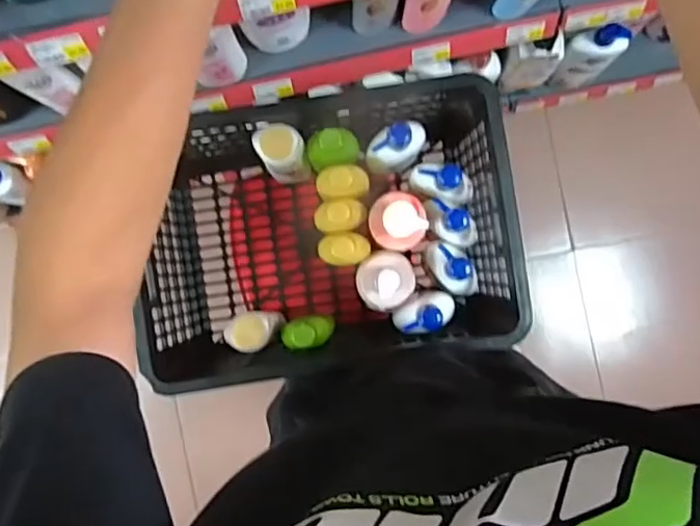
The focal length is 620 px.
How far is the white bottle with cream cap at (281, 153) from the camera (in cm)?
90.4
